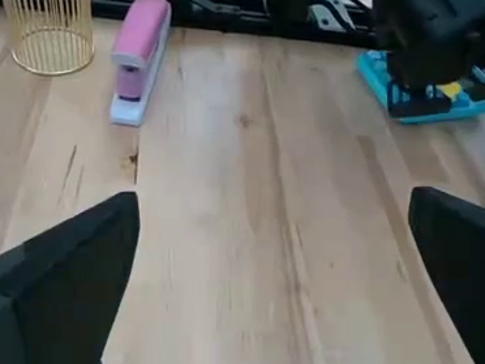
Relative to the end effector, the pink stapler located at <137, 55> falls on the left.
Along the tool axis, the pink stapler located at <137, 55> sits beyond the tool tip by 252 mm.
